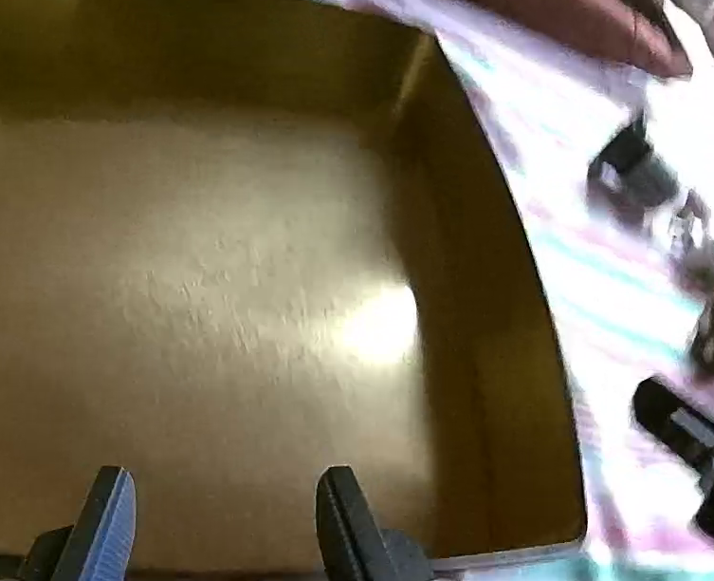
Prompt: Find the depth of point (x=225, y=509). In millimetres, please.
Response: ~179 mm

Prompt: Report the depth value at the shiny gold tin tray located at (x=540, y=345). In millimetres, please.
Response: ~196 mm

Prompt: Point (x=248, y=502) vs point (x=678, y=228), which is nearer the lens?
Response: point (x=248, y=502)

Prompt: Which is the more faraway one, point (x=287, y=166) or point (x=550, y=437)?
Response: point (x=287, y=166)

